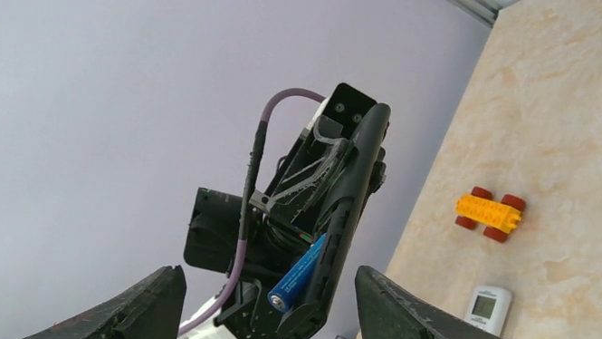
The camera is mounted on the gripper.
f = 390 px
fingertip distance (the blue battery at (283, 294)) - 1.3cm
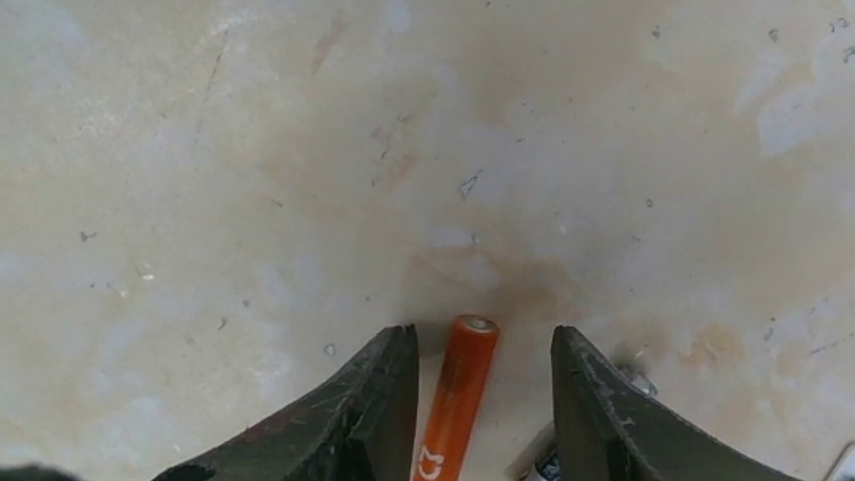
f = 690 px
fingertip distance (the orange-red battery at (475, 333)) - 0.2cm
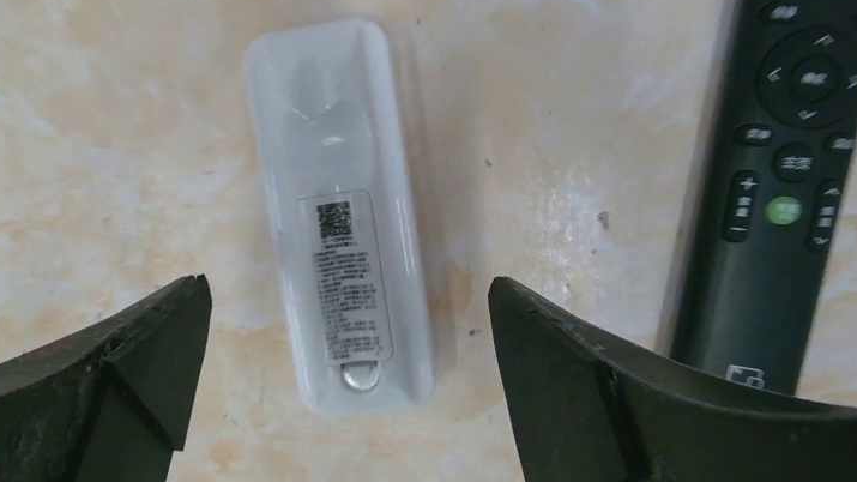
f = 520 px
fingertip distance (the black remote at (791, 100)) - 14.5cm
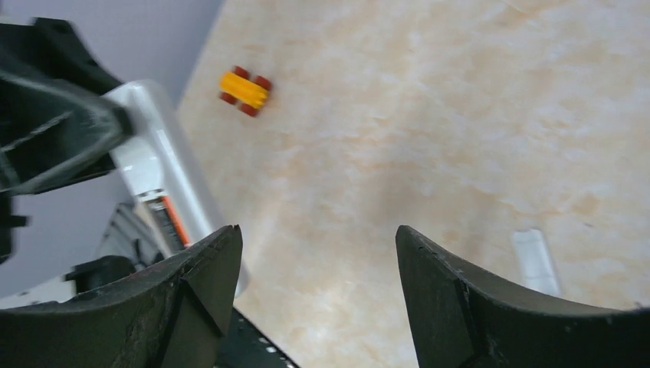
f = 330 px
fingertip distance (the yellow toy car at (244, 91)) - 41.9cm
